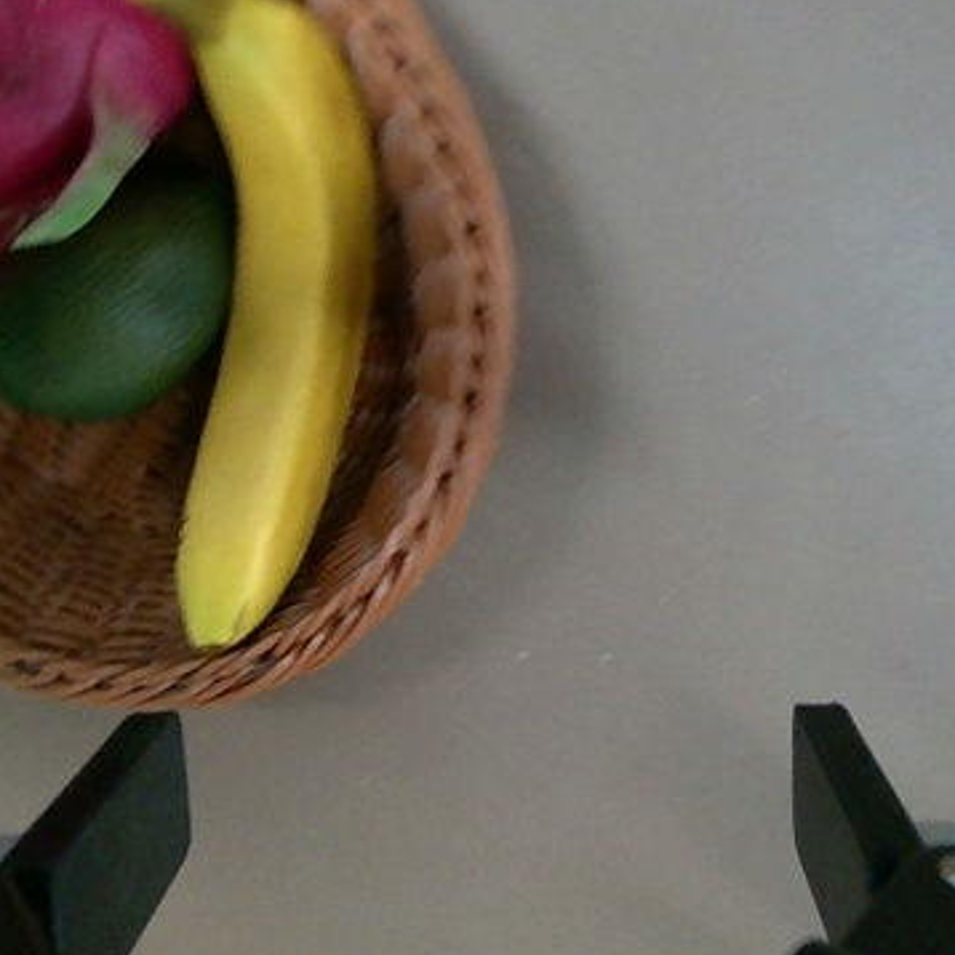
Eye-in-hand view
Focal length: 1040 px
Sliding the banana straight sideways out of the frame, which way is the longer trip, right or left?
a: left b: right
Answer: b
Would a gripper entering from the right border of the photo reach the wicker basket at 9,537 sooner than one entering from the left border?
a: no b: yes
Answer: a
Suppose I mirror this picture across its horizontal axis. Would the banana then appear on the left or right?
a: left b: right
Answer: a
